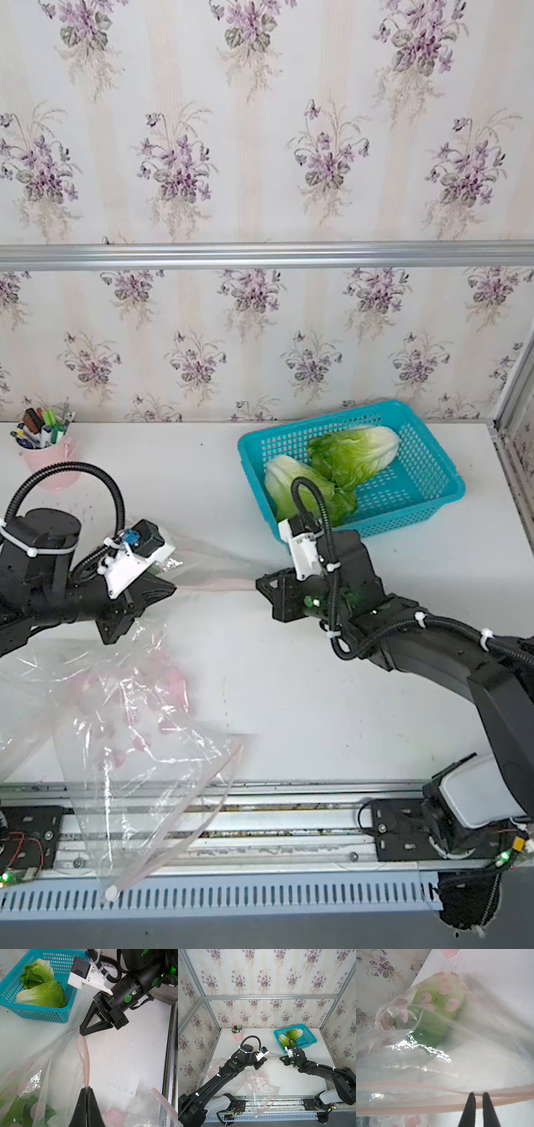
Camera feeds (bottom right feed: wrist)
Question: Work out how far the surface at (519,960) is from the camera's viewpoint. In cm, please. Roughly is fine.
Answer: 21 centimetres

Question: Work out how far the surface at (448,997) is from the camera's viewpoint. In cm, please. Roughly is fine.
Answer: 25 centimetres

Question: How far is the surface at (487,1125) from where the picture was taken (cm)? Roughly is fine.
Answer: 6 centimetres

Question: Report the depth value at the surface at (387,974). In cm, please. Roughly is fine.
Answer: 64 centimetres

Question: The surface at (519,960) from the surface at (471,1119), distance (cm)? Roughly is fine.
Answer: 28 centimetres

